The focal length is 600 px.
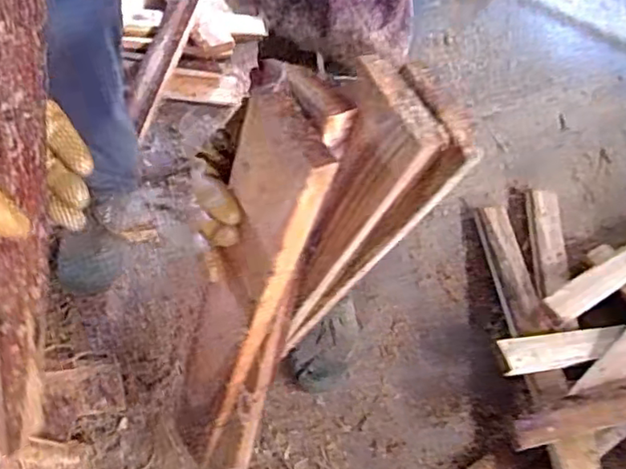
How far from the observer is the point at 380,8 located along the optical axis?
0.375 m

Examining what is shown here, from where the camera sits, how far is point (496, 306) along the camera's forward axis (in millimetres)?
925

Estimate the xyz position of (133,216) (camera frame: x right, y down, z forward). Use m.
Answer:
(-0.285, -0.026, 0.930)

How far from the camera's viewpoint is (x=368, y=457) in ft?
2.684

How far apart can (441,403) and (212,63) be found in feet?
2.258

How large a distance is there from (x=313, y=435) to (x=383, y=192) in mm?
572

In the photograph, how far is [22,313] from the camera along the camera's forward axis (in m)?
0.470

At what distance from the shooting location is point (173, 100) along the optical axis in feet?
3.426

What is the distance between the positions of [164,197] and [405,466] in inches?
21.80

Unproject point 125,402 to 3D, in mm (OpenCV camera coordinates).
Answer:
(-261, 232, 790)

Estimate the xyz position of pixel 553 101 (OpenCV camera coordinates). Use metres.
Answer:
(0.432, -0.236, 1.185)

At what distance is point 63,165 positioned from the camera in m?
0.417

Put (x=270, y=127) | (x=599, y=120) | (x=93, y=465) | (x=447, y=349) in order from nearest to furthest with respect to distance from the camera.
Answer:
(x=270, y=127) < (x=93, y=465) < (x=447, y=349) < (x=599, y=120)

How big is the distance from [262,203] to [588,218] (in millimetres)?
828

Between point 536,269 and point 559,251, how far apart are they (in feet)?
0.207

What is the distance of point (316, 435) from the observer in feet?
2.683

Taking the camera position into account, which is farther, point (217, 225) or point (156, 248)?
point (156, 248)

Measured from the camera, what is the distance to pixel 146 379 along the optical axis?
81.9 cm

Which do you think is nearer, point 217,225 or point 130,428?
point 217,225

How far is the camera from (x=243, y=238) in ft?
1.316

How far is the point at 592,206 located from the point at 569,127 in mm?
171

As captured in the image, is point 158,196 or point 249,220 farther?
point 158,196

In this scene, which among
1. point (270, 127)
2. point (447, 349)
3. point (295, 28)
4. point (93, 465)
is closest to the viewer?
point (270, 127)
